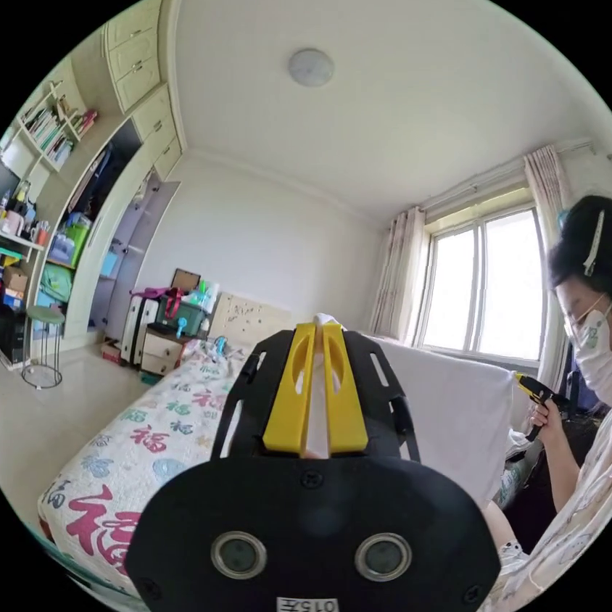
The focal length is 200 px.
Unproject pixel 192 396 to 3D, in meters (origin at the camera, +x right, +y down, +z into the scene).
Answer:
(-0.641, 0.489, 0.971)

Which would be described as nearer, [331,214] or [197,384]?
[197,384]

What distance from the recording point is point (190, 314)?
227.7 cm

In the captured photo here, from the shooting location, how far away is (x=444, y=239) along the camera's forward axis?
2683 mm

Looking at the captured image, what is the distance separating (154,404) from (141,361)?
5.567 ft

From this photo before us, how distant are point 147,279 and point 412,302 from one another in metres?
3.760

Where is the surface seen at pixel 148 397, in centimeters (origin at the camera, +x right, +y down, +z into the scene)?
(-80.0, 43.6, 78.1)

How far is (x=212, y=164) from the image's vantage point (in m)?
2.766

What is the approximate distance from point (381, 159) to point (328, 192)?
1143mm

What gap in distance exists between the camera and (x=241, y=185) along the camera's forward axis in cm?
290.9

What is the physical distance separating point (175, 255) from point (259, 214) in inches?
54.33

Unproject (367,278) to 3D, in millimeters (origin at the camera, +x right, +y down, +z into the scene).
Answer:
(1061, -497, 3444)

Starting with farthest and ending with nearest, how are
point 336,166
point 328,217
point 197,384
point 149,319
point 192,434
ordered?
point 328,217
point 336,166
point 149,319
point 197,384
point 192,434

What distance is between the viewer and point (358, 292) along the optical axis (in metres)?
3.375

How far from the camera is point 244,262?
9.392 ft

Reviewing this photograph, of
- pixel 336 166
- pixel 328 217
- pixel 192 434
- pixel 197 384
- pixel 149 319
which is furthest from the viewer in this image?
pixel 328 217

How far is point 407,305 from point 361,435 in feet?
9.479

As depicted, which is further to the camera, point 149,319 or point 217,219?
point 217,219

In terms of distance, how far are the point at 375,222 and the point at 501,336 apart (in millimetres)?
2939

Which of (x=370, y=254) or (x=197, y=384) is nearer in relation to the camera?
(x=197, y=384)

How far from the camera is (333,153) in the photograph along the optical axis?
2.438 meters

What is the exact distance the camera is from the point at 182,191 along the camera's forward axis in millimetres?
2611

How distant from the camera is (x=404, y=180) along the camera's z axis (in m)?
2.537
